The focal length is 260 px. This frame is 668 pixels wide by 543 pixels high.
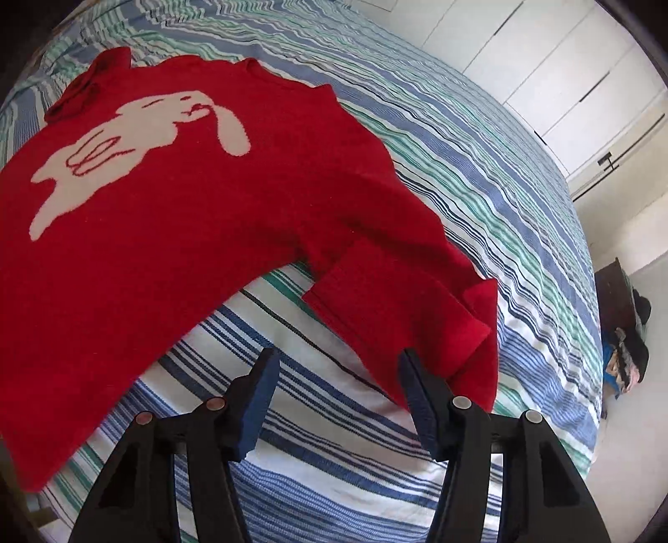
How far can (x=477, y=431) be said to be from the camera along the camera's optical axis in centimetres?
5.8

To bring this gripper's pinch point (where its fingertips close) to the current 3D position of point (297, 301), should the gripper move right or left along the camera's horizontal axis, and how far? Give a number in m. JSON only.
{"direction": "left", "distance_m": 0.022}

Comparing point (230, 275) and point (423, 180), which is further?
point (423, 180)

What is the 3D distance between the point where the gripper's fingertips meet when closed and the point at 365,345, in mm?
16

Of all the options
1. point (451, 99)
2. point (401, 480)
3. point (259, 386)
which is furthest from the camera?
point (451, 99)

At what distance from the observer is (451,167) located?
261 mm

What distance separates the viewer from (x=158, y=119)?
0.153m

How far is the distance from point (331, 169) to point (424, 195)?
3.56 inches

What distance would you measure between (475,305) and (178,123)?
27.5 centimetres

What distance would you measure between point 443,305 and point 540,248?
0.936 ft

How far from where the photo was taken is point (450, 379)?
0.425ft

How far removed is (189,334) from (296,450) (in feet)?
0.247

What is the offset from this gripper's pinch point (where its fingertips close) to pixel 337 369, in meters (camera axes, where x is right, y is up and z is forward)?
(0.000, -0.006, 0.001)

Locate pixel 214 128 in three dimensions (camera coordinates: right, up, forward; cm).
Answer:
(-10.3, 13.4, 16.9)

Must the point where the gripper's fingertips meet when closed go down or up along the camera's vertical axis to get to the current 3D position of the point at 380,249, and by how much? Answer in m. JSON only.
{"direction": "up", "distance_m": 0.061}

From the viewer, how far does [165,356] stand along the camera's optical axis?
10.0cm

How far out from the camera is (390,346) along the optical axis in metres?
0.135

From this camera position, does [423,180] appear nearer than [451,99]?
Yes

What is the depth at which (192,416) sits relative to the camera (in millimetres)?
64

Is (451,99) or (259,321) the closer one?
(259,321)

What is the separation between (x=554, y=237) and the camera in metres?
0.337

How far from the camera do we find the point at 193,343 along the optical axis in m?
0.108

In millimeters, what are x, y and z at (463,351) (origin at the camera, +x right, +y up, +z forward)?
(71, -36, 129)

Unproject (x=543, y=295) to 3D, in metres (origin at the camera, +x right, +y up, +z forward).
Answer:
(0.253, -0.010, 0.240)

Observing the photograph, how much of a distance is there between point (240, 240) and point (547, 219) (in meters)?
0.511

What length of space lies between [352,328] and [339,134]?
0.181 m

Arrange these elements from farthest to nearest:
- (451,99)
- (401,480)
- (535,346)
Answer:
(451,99)
(535,346)
(401,480)
